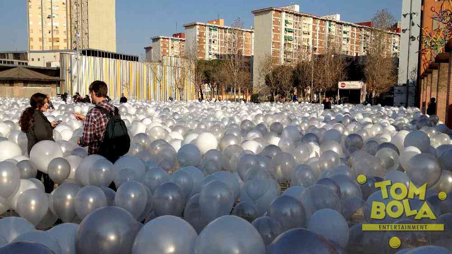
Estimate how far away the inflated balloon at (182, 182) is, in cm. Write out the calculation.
Endpoints: (171, 174), (190, 195)
True size ≈ 34.8 cm
Size in pixels = √((190 - 171)² + (195 - 174)²) = 28 px
Focal length ≈ 400 px
Distance = focal length · true size / size in pixels = 400 · 34.8 / 28 = 497.1 cm
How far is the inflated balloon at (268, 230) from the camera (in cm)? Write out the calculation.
Endpoints: (256, 218), (271, 242)
True size ≈ 24.0 cm
Size in pixels = √((271 - 256)² + (242 - 218)²) = 28 px
Distance = focal length · true size / size in pixels = 400 · 24.0 / 28 = 342.9 cm
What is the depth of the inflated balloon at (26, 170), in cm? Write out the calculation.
Endpoints: (19, 170), (37, 170)
True size ≈ 23.9 cm
Size in pixels = 37 - 19 = 18 px
Distance = focal length · true size / size in pixels = 400 · 23.9 / 18 = 531.1 cm
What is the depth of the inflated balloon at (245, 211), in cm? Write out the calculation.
Endpoints: (234, 206), (258, 216)
True size ≈ 27.1 cm
Size in pixels = √((258 - 234)² + (216 - 206)²) = 26 px
Distance = focal length · true size / size in pixels = 400 · 27.1 / 26 = 416.9 cm
